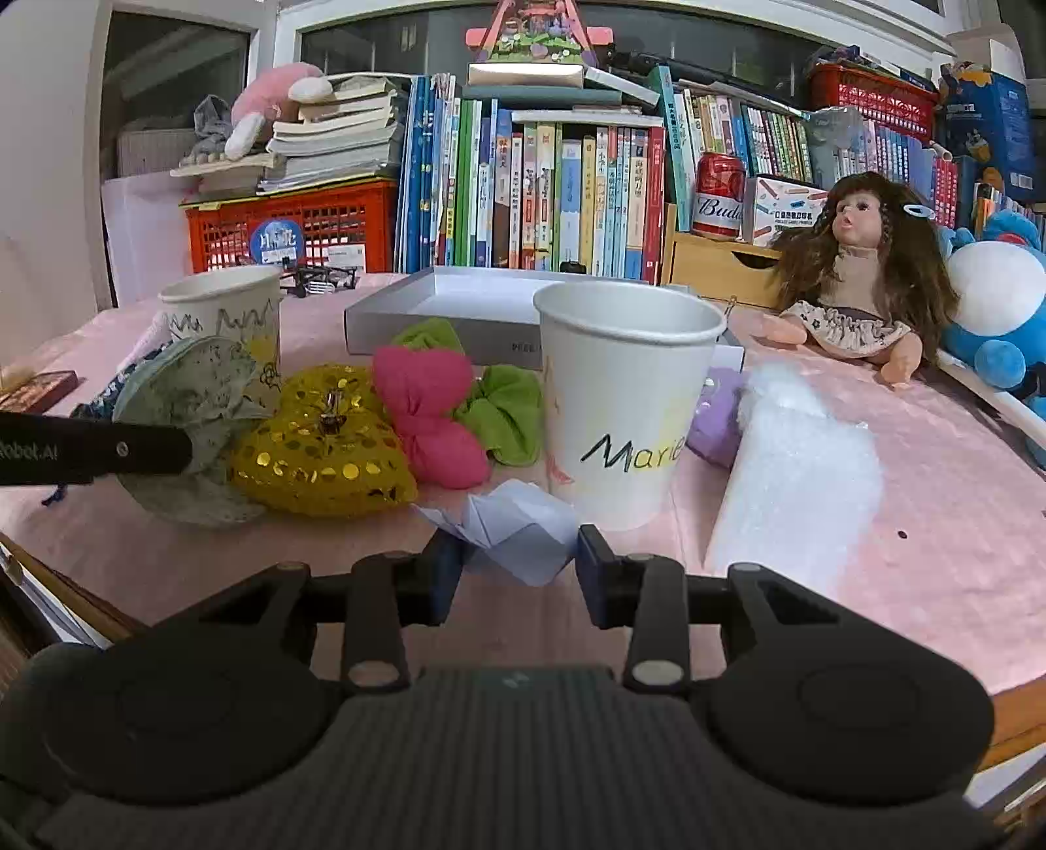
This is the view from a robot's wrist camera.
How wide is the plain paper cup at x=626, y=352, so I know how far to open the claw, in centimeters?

6.0 cm, roughly.

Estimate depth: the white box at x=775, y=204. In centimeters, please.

Depth: 54.5 cm.

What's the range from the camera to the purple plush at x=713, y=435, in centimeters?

The camera is 24.6 cm from the purple plush at x=713, y=435.

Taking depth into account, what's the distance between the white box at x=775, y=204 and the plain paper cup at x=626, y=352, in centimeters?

Around 56.2 cm.

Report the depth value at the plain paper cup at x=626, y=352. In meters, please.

Roughly 0.158 m.

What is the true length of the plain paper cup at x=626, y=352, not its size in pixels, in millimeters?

Roughly 108 mm.

